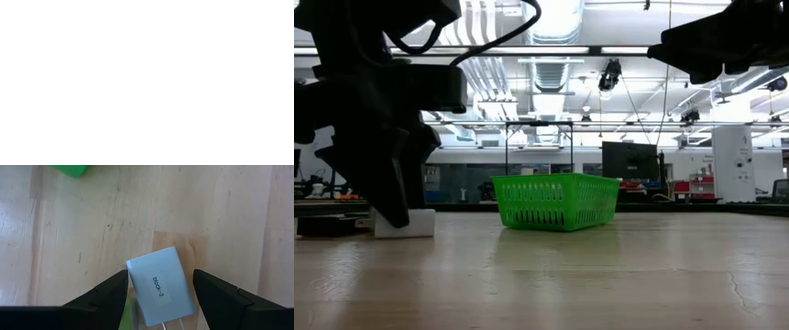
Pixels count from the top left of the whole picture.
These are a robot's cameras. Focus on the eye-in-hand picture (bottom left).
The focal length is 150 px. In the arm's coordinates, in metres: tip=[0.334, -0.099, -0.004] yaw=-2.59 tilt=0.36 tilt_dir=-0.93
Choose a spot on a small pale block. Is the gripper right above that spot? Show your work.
Small pale block: at (161, 285)
Spot straight below the gripper: (161, 274)
Error right in the picture ≈ -0.001 m
Error up in the picture ≈ -0.007 m
Picture right, in the arm's axes = (cos(yaw), sin(yaw)) = (cos(-2.59), sin(-2.59)) = (-0.852, -0.524)
Picture up, in the arm's axes = (-sin(yaw), cos(yaw)) = (0.524, -0.852)
Move = error right * picture right + error up * picture up = -0.001 * (-0.852, -0.524) + (-0.007) * (0.524, -0.852) = (-0.003, 0.006) m
Goal = tip + move = (0.334, -0.099) + (-0.003, 0.006) = (0.331, -0.093) m
Distance to move = sqrt((-0.003)^2 + 0.006^2) = 0.007 m
Lined up (within 0.02 m)? 0.007 < 0.02, so yes
